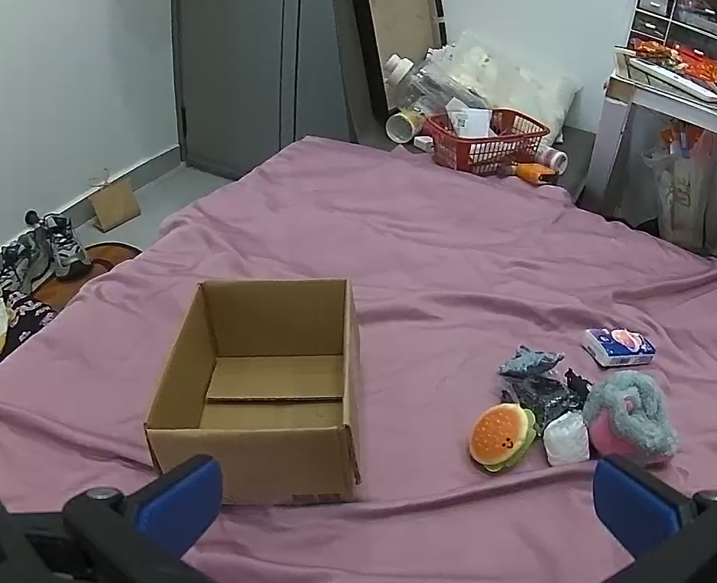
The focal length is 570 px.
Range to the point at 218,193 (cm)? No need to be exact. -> About 84 cm
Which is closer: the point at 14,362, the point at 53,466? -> The point at 53,466
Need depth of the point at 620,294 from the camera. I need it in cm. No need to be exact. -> About 65 cm
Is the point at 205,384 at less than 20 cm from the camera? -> No
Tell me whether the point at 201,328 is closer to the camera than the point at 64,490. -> No
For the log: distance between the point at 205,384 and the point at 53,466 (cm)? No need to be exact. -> About 17 cm
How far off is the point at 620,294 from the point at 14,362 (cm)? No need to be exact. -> About 72 cm
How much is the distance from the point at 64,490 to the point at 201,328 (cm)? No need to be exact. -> About 20 cm
